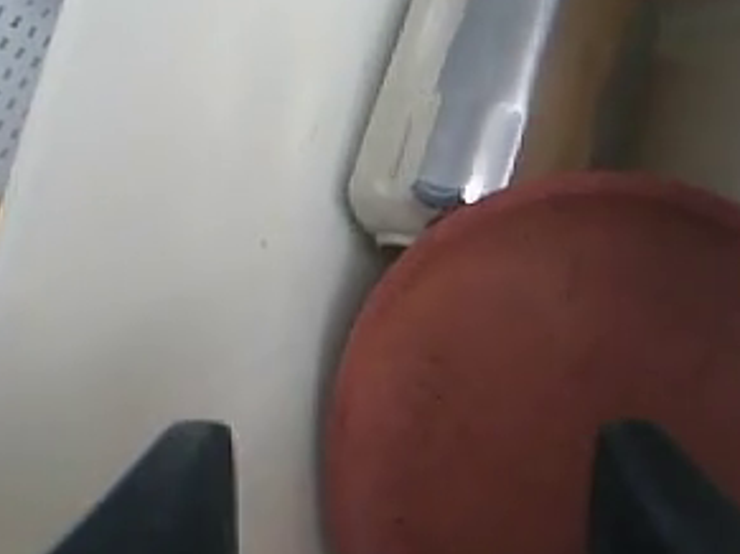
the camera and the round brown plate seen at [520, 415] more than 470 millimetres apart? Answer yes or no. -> No.
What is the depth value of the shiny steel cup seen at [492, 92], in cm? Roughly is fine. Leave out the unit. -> 30
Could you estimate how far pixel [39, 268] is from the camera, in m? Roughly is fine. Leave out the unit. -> 0.27
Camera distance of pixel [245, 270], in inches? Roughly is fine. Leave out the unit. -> 12
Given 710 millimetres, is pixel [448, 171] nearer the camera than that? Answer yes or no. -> Yes.
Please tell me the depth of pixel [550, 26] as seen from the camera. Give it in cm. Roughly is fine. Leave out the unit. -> 30
